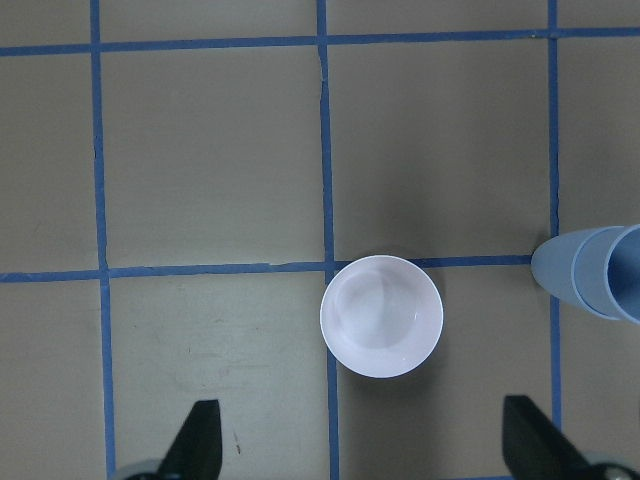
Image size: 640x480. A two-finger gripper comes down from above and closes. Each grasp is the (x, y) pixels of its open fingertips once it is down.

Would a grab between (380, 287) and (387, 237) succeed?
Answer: Yes

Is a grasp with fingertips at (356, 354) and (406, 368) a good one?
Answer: No

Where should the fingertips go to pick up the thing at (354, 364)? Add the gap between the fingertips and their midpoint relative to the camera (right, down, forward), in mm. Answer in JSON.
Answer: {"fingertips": [[393, 387], [399, 323]], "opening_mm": 67, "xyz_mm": [76, 117, 479]}

